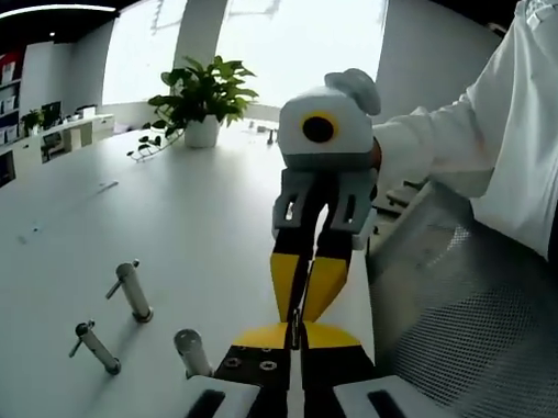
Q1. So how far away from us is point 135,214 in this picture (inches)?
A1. ~14.5 in.

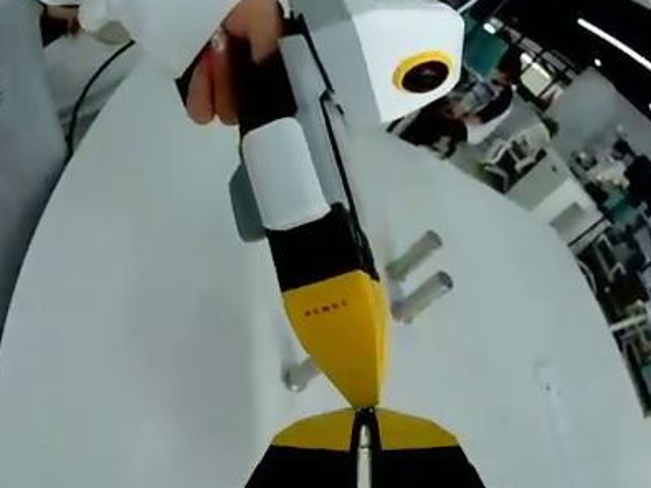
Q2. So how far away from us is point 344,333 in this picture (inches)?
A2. ~4.1 in.

